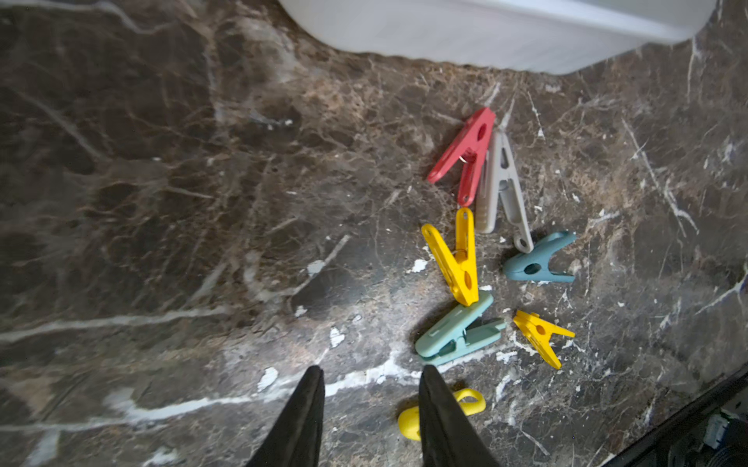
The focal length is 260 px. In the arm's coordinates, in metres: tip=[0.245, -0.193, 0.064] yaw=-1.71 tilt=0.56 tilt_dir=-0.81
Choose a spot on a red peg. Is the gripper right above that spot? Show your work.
Red peg: at (466, 156)
Where the gripper would land: (335, 326)
Offset right in the image ≈ 0.083 m
Offset up in the image ≈ 0.092 m
Image right, in the arm's axes = (cos(yaw), sin(yaw)) = (cos(-1.71), sin(-1.71)) = (-0.139, -0.990)
Image up, in the arm's axes = (-sin(yaw), cos(yaw)) = (0.990, -0.139)
Move = offset right × image right + offset up × image up = 0.083 × (-0.139, -0.990) + 0.092 × (0.990, -0.139) = (0.080, -0.095) m
Goal = tip + move = (0.245, -0.193) + (0.080, -0.095) = (0.325, -0.288) m
Length of the move = √(0.080² + (-0.095)²) = 0.124 m
Lined up (within 0.02 m)? 0.124 ≥ 0.02, so no
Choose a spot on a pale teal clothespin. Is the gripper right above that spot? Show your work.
Pale teal clothespin: at (456, 331)
Where the gripper would land: (335, 326)
Offset right in the image ≈ 0.071 m
Offset up in the image ≈ -0.007 m
Image right, in the arm's axes = (cos(yaw), sin(yaw)) = (cos(-1.71), sin(-1.71)) = (-0.139, -0.990)
Image up, in the arm's axes = (-sin(yaw), cos(yaw)) = (0.990, -0.139)
Move = offset right × image right + offset up × image up = 0.071 × (-0.139, -0.990) + (-0.007) × (0.990, -0.139) = (-0.017, -0.069) m
Goal = tip + move = (0.245, -0.193) + (-0.017, -0.069) = (0.228, -0.262) m
Length of the move = √((-0.017)² + (-0.069)²) = 0.071 m
Lined up (within 0.02 m)? 0.071 ≥ 0.02, so no
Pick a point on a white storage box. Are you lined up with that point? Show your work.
White storage box: at (486, 32)
Where the gripper would land: (335, 326)
Offset right in the image ≈ 0.057 m
Offset up in the image ≈ 0.132 m
Image right, in the arm's axes = (cos(yaw), sin(yaw)) = (cos(-1.71), sin(-1.71)) = (-0.139, -0.990)
Image up, in the arm's axes = (-sin(yaw), cos(yaw)) = (0.990, -0.139)
Move = offset right × image right + offset up × image up = 0.057 × (-0.139, -0.990) + 0.132 × (0.990, -0.139) = (0.123, -0.075) m
Goal = tip + move = (0.245, -0.193) + (0.123, -0.075) = (0.368, -0.268) m
Length of the move = √(0.123² + (-0.075)²) = 0.144 m
Lined up (within 0.02 m)? 0.144 ≥ 0.02, so no
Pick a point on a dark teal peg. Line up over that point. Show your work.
Dark teal peg: at (538, 263)
Where the gripper would land: (335, 326)
Offset right in the image ≈ 0.138 m
Offset up in the image ≈ 0.027 m
Image right, in the arm's axes = (cos(yaw), sin(yaw)) = (cos(-1.71), sin(-1.71)) = (-0.139, -0.990)
Image up, in the arm's axes = (-sin(yaw), cos(yaw)) = (0.990, -0.139)
Move = offset right × image right + offset up × image up = 0.138 × (-0.139, -0.990) + 0.027 × (0.990, -0.139) = (0.008, -0.140) m
Goal = tip + move = (0.245, -0.193) + (0.008, -0.140) = (0.253, -0.333) m
Length of the move = √(0.008² + (-0.140)²) = 0.140 m
Lined up before the move (within 0.02 m)? 0.140 ≥ 0.02, so no
